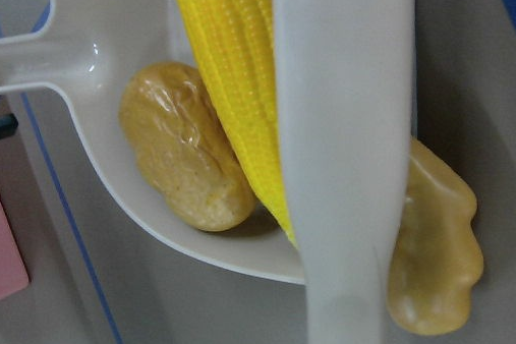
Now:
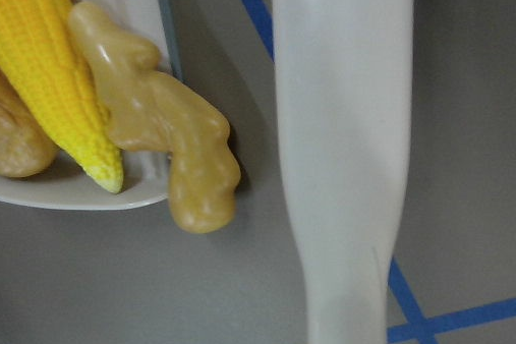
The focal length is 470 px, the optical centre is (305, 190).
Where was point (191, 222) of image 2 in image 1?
[412, 319]
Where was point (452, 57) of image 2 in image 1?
out of view
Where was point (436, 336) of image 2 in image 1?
out of view
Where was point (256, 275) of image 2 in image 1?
out of view
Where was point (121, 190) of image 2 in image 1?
hidden
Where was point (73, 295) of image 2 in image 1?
out of view
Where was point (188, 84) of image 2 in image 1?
[423, 145]
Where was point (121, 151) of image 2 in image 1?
hidden
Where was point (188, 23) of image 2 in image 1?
[438, 72]
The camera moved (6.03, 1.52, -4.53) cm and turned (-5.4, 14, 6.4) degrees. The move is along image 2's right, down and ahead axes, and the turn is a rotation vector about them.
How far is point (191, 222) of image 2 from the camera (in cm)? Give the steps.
Match in image 1: (412, 319)
Lens distortion: small
With the camera's turn undone = (412, 319) rotated by (5.4, -14, -6.4) degrees = (305, 264)
Shift in x = 305 - 191 = 114 px
Pixels from centre = 305 - 305 = 0 px
Depth = (focal length × move right - pixels from centre × move ahead) / shift = (470 × 6.03 - 0 × (-4.53)) / 114 = (2834.1 - 0) / 114 = 2834.1 / 114 = 24.9 cm
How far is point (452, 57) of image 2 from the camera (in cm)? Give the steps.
Match in image 1: out of view, so can't triangulate
Estimated depth ≈ 20.3 cm
